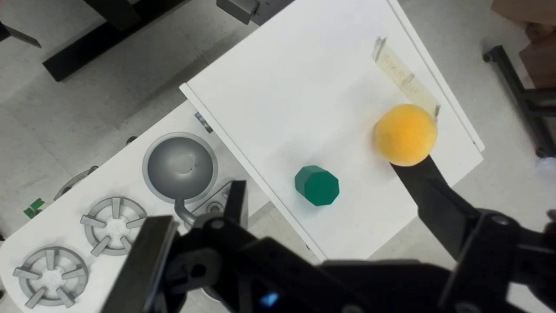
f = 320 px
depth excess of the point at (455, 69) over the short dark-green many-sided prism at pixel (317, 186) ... 0.979 m
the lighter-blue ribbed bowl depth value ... no lighter-blue ribbed bowl visible
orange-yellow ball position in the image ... (406, 134)
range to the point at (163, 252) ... 0.097 m
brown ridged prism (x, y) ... no brown ridged prism visible
